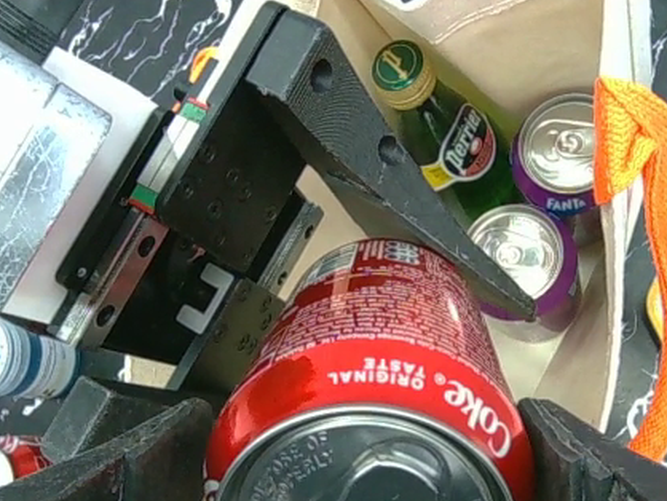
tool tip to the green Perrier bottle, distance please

8.2 in

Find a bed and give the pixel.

I don't see a bed.

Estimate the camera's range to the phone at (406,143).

I don't see a phone.

